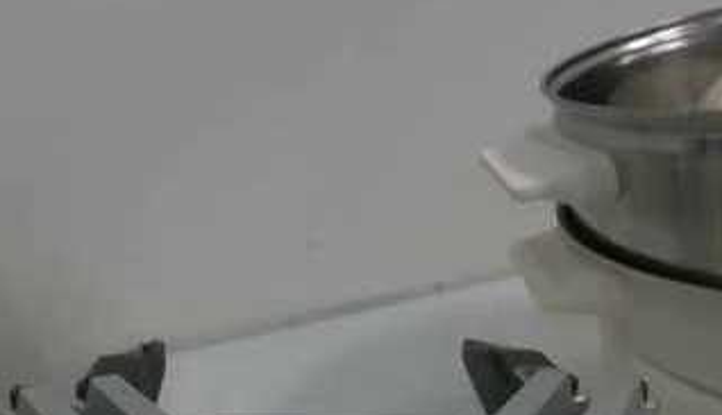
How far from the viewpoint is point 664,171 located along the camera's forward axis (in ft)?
1.026

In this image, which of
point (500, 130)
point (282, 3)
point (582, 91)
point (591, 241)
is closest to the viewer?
point (591, 241)

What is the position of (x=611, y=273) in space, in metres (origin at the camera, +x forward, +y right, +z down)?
(0.356, 0.113, 0.030)

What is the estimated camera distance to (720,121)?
28.4cm

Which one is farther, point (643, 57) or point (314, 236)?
point (314, 236)

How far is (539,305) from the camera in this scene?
0.375 metres

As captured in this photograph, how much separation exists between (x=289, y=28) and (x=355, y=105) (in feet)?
0.294

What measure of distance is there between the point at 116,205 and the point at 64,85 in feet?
0.392

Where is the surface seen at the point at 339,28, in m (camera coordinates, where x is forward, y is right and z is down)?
(0.646, -0.020, -0.156)

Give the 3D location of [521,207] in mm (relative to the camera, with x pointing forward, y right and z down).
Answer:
(704, 144, -1)

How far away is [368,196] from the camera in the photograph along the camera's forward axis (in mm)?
693

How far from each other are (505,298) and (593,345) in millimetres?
113

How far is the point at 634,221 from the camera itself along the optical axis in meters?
0.339

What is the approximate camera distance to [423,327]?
658mm

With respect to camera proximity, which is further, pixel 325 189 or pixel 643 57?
pixel 325 189

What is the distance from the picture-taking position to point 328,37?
2.126ft

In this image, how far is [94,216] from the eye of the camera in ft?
2.222

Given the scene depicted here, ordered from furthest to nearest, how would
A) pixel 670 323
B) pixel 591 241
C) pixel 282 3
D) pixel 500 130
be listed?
pixel 500 130
pixel 282 3
pixel 591 241
pixel 670 323

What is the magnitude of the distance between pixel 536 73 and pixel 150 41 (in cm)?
34.0

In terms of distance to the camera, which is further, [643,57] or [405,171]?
[405,171]

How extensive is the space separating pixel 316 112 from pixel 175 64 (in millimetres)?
132

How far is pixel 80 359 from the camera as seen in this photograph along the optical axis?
0.719 meters

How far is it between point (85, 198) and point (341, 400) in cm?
30.2
